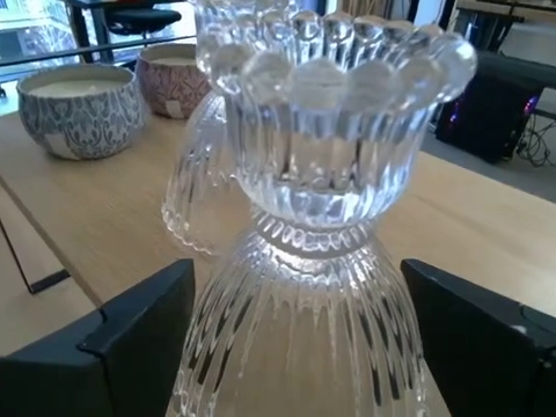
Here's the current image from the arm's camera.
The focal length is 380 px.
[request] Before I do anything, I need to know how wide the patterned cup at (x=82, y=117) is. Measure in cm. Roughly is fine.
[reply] 6
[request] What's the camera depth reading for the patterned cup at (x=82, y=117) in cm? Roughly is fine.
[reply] 19
